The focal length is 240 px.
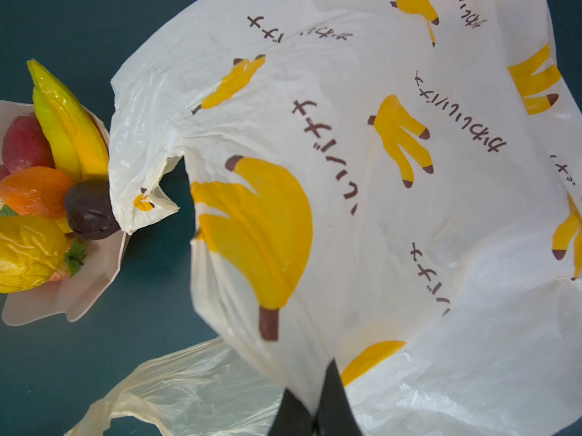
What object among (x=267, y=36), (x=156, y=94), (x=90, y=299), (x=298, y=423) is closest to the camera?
(x=298, y=423)

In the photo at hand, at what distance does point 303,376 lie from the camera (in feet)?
0.259

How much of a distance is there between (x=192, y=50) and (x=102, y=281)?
0.952ft

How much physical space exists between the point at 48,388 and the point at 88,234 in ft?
0.886

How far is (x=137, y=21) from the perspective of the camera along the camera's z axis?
34.6 centimetres

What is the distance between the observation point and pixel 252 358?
82 millimetres

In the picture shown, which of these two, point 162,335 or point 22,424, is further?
point 22,424

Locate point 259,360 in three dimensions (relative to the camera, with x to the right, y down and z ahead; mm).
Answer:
(-9, 43, 81)

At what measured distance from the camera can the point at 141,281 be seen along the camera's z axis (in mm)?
353

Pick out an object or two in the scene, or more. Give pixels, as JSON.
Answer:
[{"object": "cream plastic bag", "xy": [444, 225]}]

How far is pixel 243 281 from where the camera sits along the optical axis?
9.5cm

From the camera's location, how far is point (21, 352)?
42.0 centimetres

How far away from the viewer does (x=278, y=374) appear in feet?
0.259

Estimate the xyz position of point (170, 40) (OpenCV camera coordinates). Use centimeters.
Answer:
(-9.6, -13.5, 20.2)

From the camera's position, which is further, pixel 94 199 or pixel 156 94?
pixel 94 199

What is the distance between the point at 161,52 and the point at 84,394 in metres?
0.447

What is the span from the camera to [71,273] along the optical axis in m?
0.346

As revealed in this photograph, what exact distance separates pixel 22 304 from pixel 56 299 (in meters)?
0.039
